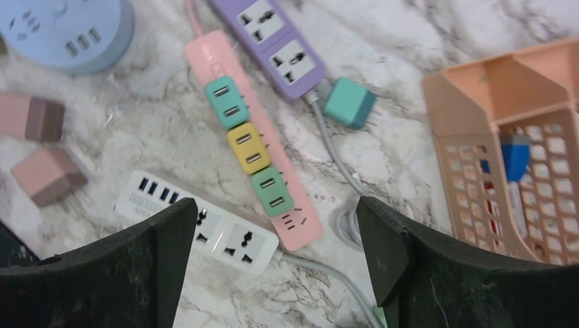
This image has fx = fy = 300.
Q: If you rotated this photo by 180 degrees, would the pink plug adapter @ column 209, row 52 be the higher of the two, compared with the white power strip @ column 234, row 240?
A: no
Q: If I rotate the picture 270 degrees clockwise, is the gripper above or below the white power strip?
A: above
